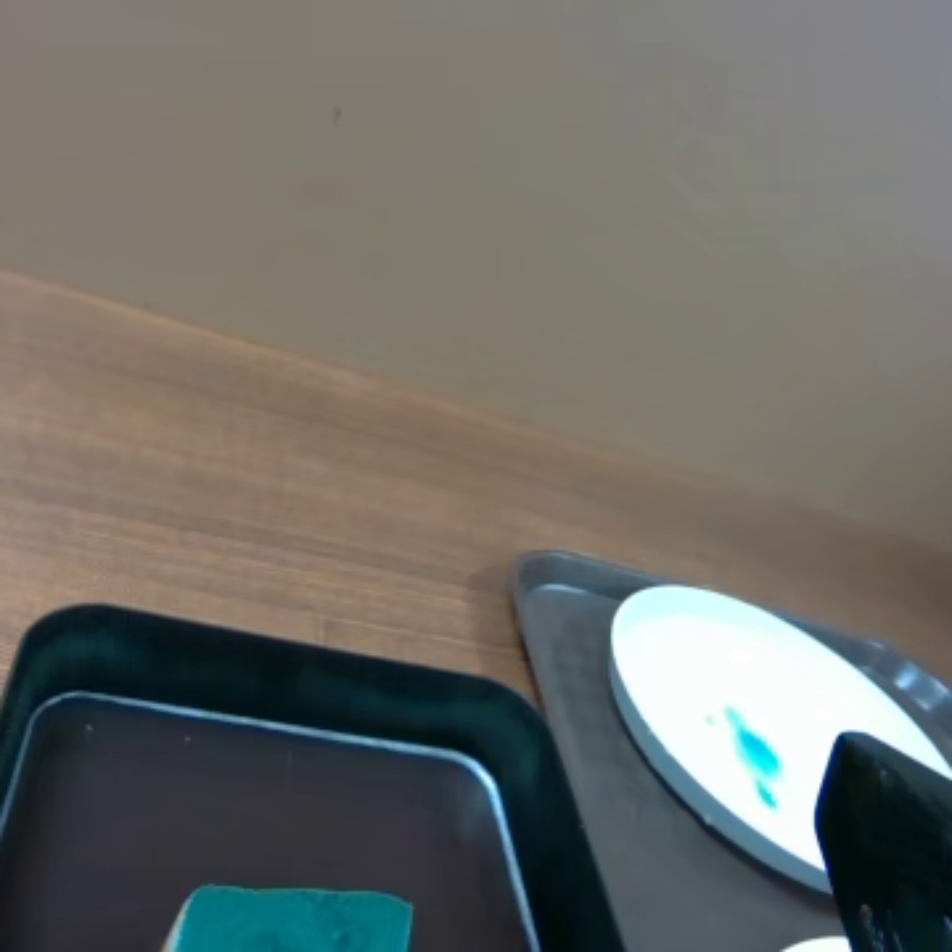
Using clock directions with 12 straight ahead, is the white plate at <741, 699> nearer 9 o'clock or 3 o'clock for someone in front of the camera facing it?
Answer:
9 o'clock
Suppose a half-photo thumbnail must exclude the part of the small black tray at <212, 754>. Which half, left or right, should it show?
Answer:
right
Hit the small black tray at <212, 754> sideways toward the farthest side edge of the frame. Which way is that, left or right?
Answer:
right
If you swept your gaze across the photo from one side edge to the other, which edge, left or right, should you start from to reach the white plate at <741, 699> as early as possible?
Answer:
right
